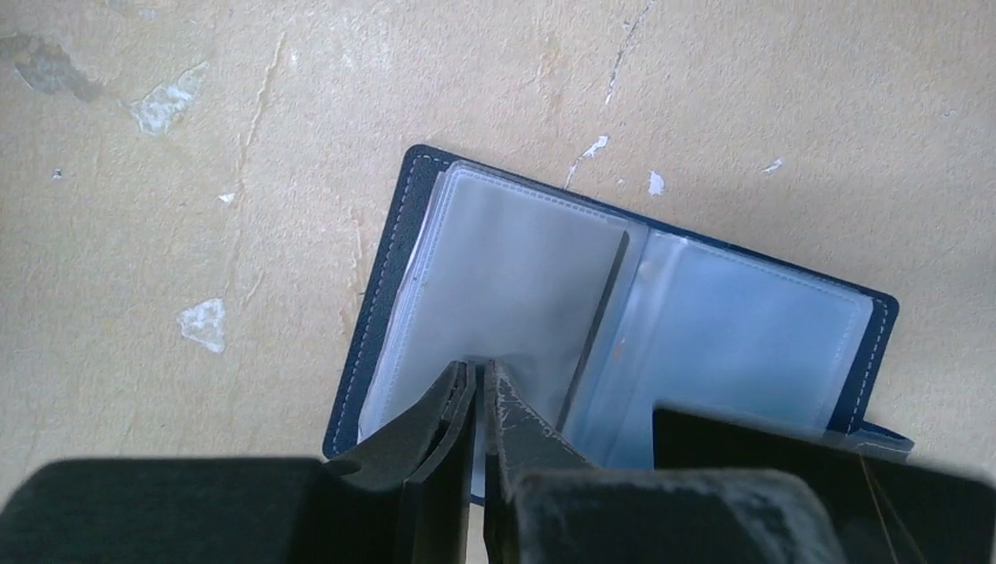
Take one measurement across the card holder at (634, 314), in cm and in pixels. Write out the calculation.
Actual size ≈ 16.6 cm
Edge pixels: (364, 300), (892, 321)
Size in pixels = √((892 − 364)² + (321 − 300)²) = 528 px
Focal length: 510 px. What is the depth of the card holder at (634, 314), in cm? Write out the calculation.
Depth = focal length × actual size / size in pixels = 510 × 16.6 / 528 = 16.0 cm
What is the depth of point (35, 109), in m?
0.158
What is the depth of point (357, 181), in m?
0.158
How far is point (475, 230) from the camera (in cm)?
15.3
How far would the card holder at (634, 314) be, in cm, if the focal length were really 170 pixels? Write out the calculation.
Depth = focal length × actual size / size in pixels = 170 × 16.6 / 528 = 5.3 cm
